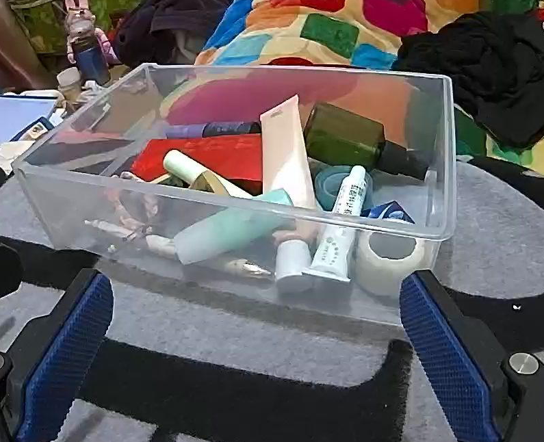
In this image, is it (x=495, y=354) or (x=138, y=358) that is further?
(x=138, y=358)

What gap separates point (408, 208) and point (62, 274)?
0.24 m

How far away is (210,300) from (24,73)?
1.92 metres

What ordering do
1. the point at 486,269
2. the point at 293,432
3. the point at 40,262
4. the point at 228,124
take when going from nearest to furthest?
the point at 293,432, the point at 486,269, the point at 40,262, the point at 228,124

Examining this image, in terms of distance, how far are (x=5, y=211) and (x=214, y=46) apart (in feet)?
2.02

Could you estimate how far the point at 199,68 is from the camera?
0.32 metres

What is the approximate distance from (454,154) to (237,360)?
0.15 meters

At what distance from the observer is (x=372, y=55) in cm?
69.9

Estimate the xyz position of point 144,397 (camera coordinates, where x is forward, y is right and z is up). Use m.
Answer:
(0.193, -0.062, -0.090)

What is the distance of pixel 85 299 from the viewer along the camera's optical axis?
0.317ft

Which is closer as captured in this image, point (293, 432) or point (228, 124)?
point (293, 432)

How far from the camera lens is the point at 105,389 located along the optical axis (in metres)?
0.20

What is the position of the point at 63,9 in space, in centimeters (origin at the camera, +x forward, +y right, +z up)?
(148.8, -89.5, 88.7)

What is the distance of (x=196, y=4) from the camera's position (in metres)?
0.94

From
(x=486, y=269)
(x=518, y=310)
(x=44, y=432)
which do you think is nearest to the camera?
(x=44, y=432)

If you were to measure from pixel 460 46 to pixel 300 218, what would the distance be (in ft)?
1.90

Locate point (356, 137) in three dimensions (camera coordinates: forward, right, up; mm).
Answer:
(283, 59, 56)

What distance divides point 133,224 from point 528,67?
0.64m

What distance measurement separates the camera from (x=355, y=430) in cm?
17.1

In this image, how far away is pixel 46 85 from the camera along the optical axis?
5.787ft

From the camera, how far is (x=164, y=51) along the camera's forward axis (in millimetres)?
984

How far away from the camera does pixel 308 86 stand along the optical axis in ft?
0.98
